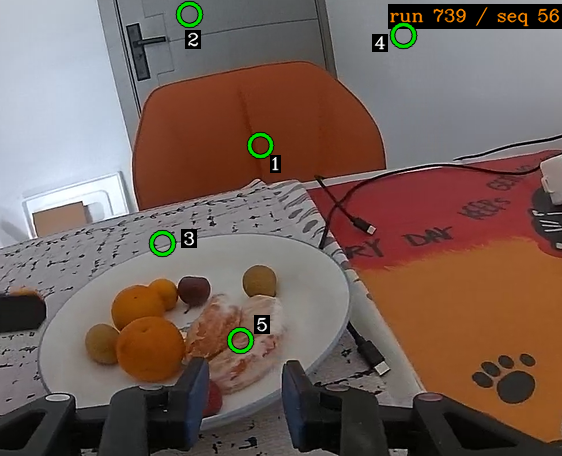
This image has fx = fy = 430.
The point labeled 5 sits 25.7 cm from the camera.
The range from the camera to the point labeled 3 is 45.0 cm.
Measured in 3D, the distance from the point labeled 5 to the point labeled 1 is 64.4 cm.
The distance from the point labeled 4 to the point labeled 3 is 103.2 cm.
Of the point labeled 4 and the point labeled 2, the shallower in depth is the point labeled 4.
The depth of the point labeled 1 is 85.6 cm.
